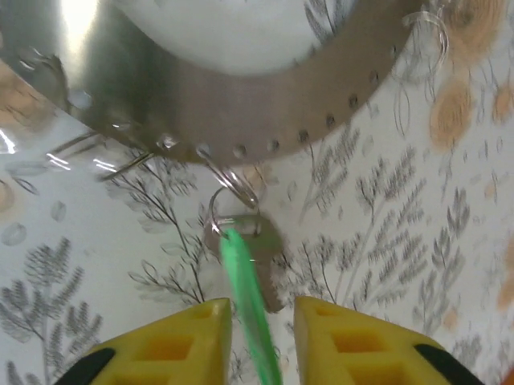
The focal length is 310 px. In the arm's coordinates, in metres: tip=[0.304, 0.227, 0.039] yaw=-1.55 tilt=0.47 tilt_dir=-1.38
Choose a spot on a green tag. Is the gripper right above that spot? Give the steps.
Green tag: at (245, 297)
Where the gripper would land: (237, 276)
Offset right in the picture ≈ 0.001 m
Offset up in the picture ≈ -0.007 m
Picture right, in the arm's axes = (cos(yaw), sin(yaw)) = (cos(-1.55), sin(-1.55)) = (0.021, -1.000)
Picture up, in the arm's axes = (-sin(yaw), cos(yaw)) = (1.000, 0.021)
Move = offset right · picture right + offset up · picture up = 0.001 · (0.021, -1.000) + (-0.007) · (1.000, 0.021) = (-0.007, -0.001) m
New position = tip + move = (0.304, 0.227) + (-0.007, -0.001) = (0.297, 0.226) m
Distance to move = √((-0.007)² + (-0.001)²) = 0.007 m
Lined up (within 0.02 m)? 0.007 < 0.02, so yes
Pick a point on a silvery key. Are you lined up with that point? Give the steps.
Silvery key: at (272, 249)
Where the gripper would land: (237, 276)
Offset right in the picture ≈ 0.017 m
Offset up in the picture ≈ 0.003 m
Picture right, in the arm's axes = (cos(yaw), sin(yaw)) = (cos(-1.55), sin(-1.55)) = (0.021, -1.000)
Picture up, in the arm's axes = (-sin(yaw), cos(yaw)) = (1.000, 0.021)
Move = offset right · picture right + offset up · picture up = 0.017 · (0.021, -1.000) + 0.003 · (1.000, 0.021) = (0.003, -0.017) m
New position = tip + move = (0.304, 0.227) + (0.003, -0.017) = (0.307, 0.210) m
Distance to move = √(0.003² + (-0.017)²) = 0.017 m
Lined up (within 0.02 m)? 0.017 < 0.02, so yes
